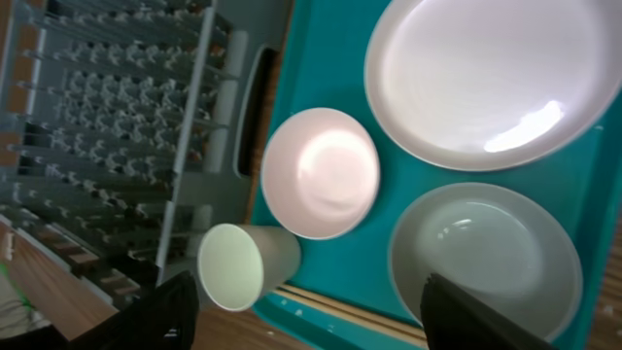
in the picture how much farther away the spot at [37, 30] is than the spot at [134, 161]
[1] 9.8 centimeters [2] 4.6 centimeters
[1] 9.8 centimeters
Tell me how far into the scene the spot at [229, 276] sits, measured from the camera.
[1] 60.7 centimeters [2] 41.5 centimeters [3] 28.4 centimeters [4] 19.4 centimeters
[3] 28.4 centimeters
What's the camera depth reading for the spot at [194, 190]?
[1] 32.3 centimeters [2] 20.7 centimeters [3] 50.6 centimeters [4] 13.2 centimeters
[1] 32.3 centimeters
Give the depth of the spot at [396, 237] relative to the camera.
[1] 25.8 centimeters [2] 11.6 centimeters [3] 7.8 centimeters [4] 17.3 centimeters
[1] 25.8 centimeters
what depth is the spot at [232, 16] at
[1] 22.2 centimeters [2] 31.1 centimeters
[2] 31.1 centimeters
Depth reading at the spot at [287, 149]?
[1] 19.6 centimeters [2] 31.7 centimeters [3] 12.1 centimeters
[2] 31.7 centimeters
The spot at [396, 237] is how far from the spot at [37, 30]?
[1] 32.9 centimeters [2] 70.6 centimeters
[2] 70.6 centimeters
Measure the straight-line distance from the spot at [134, 161] to the spot at [287, 149].
[1] 27.7 centimeters [2] 46.9 centimeters [3] 16.3 centimeters [4] 9.7 centimeters
[1] 27.7 centimeters
